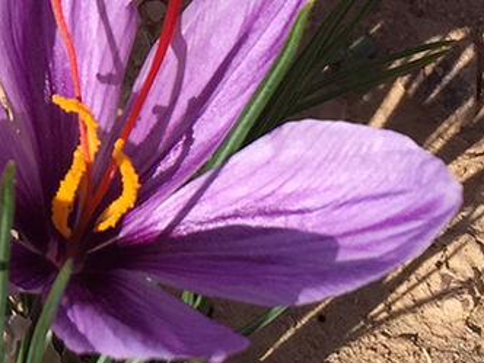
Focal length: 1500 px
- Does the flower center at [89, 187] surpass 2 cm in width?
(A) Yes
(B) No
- B
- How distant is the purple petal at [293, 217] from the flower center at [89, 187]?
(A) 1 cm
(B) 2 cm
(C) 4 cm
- B
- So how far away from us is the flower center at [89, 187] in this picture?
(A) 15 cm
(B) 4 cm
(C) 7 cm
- A
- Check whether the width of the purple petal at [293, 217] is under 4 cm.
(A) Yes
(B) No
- A
